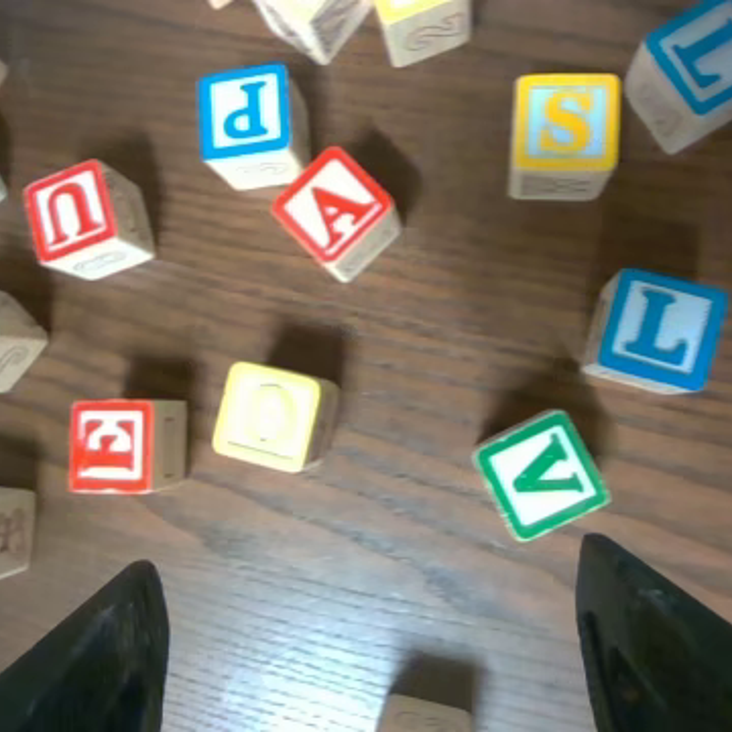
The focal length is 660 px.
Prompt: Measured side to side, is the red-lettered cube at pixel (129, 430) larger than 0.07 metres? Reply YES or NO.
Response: NO

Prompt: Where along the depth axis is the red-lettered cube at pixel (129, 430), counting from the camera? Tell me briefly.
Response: The estimated depth of the red-lettered cube at pixel (129, 430) from the camera is 0.216 metres.

